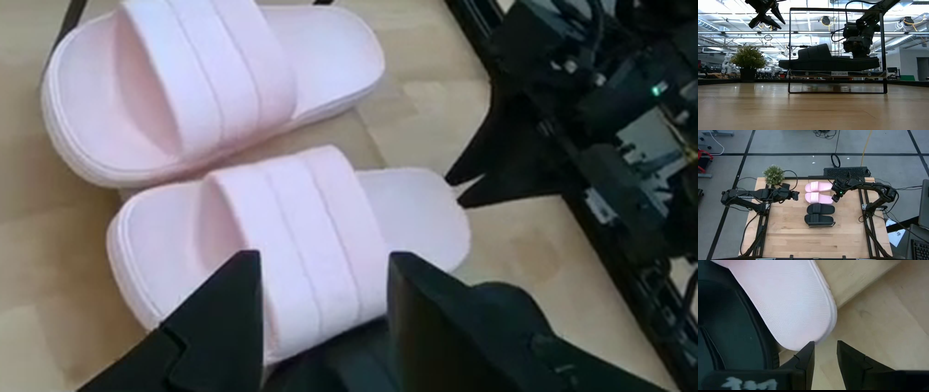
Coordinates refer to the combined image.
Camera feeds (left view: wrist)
Of the pink slides near (214, 80) and the spot at (612, 230), the camera is farther from the spot at (612, 230).
Of the spot at (396, 43) and the spot at (68, 357), the camera is farther from the spot at (396, 43).
Of the spot at (549, 183) and the spot at (89, 288), the camera is farther from the spot at (549, 183).
The 3D distance between the spot at (89, 288) and the spot at (549, 183) comes to 0.290 metres.
